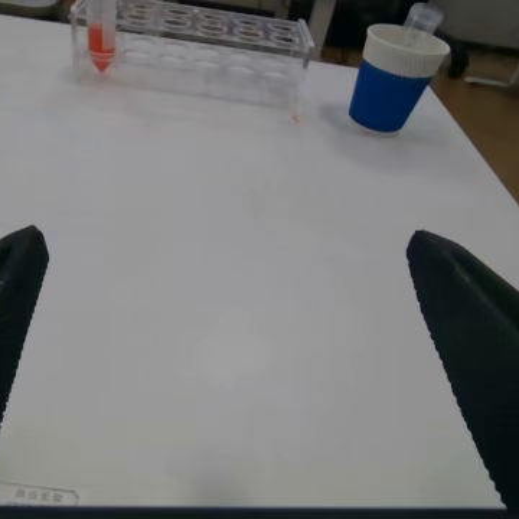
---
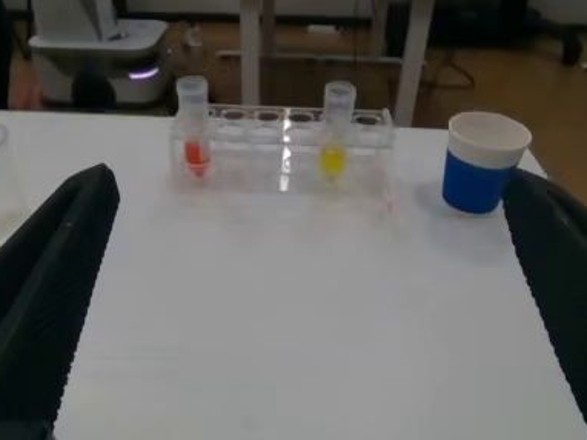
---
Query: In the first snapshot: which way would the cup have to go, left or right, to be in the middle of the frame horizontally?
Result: left
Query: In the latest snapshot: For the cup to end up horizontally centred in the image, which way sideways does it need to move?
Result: left
